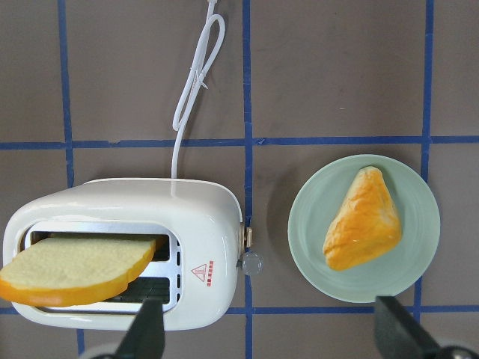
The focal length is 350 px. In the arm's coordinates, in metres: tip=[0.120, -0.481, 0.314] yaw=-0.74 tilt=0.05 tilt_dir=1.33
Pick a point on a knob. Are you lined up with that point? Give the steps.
Knob: at (251, 261)
Going straight down, the gripper lands at: (255, 209)
Error right in the picture ~ -0.007 m
Error up in the picture ~ -0.034 m
Picture right, in the arm's axes = (cos(yaw), sin(yaw)) = (cos(-0.74), sin(-0.74)) = (0.738, -0.674)
Picture up, in the arm's axes = (-sin(yaw), cos(yaw)) = (0.674, 0.738)
Move = error right * picture right + error up * picture up = -0.007 * (0.738, -0.674) + (-0.034) * (0.674, 0.738) = (-0.028, -0.020) m
Goal = tip + move = (0.120, -0.481) + (-0.028, -0.020) = (0.092, -0.501) m
Length of the move = sqrt((-0.028)**2 + (-0.020)**2) = 0.034 m
Lined up (within 0.02 m)? 0.034 >= 0.02, so no
